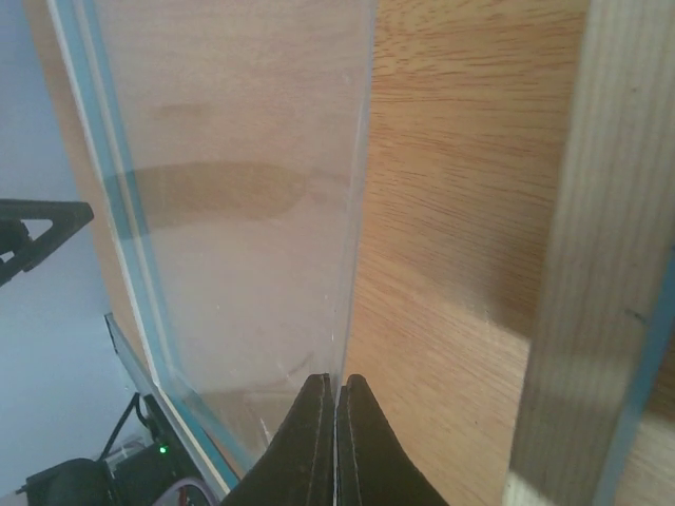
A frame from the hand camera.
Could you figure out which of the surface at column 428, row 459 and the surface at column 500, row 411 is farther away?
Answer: The surface at column 428, row 459
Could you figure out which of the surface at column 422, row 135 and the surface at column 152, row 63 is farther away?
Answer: The surface at column 152, row 63
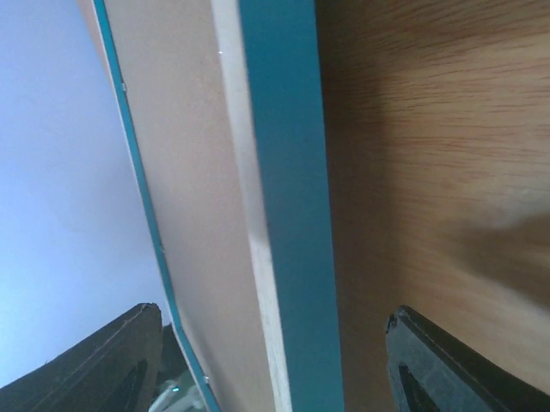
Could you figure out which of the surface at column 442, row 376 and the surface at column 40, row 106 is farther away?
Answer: The surface at column 40, row 106
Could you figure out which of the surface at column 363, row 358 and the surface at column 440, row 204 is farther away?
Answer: The surface at column 363, row 358
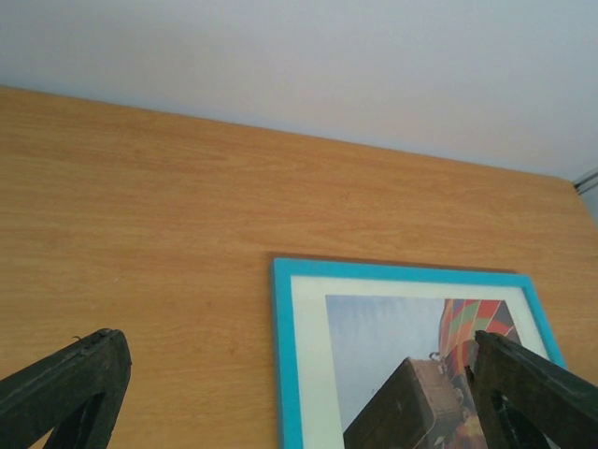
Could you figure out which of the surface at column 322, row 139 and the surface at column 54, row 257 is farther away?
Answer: The surface at column 322, row 139
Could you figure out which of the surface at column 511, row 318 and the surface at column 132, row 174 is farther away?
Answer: The surface at column 511, row 318
